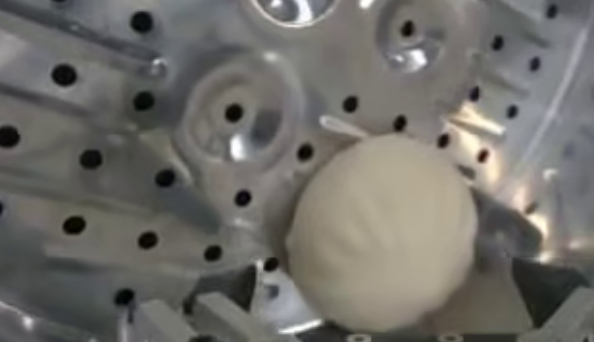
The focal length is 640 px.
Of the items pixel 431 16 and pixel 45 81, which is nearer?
pixel 45 81

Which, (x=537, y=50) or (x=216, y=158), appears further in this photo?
(x=537, y=50)

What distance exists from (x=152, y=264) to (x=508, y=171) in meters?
0.152

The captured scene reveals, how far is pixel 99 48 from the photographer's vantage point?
0.194 metres

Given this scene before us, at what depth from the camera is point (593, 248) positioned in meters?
0.234

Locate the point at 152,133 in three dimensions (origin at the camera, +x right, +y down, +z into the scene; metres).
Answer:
(-0.046, -0.012, 0.211)

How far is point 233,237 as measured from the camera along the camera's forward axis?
0.252 meters

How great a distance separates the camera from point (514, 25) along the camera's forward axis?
0.831ft

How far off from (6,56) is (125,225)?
66 millimetres

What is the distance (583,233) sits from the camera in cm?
23.2

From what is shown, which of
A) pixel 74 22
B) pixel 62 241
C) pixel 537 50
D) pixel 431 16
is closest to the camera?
pixel 74 22

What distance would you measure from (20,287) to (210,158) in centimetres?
7.1

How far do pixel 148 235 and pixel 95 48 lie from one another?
0.069 m

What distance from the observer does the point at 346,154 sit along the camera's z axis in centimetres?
23.1

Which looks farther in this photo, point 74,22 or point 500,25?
point 500,25

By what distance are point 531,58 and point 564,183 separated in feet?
0.182

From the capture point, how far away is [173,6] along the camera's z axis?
19.7cm

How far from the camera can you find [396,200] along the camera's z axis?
23.5 centimetres

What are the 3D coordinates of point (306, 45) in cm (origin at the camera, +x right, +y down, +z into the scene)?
(0.4, -4.4, 21.9)

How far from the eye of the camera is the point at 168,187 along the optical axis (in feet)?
0.721

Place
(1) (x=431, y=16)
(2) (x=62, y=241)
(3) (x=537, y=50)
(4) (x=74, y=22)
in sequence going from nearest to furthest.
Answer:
(4) (x=74, y=22) < (2) (x=62, y=241) < (1) (x=431, y=16) < (3) (x=537, y=50)

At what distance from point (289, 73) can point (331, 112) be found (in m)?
0.023

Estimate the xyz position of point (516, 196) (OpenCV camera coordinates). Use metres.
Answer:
(0.094, 0.011, 0.264)
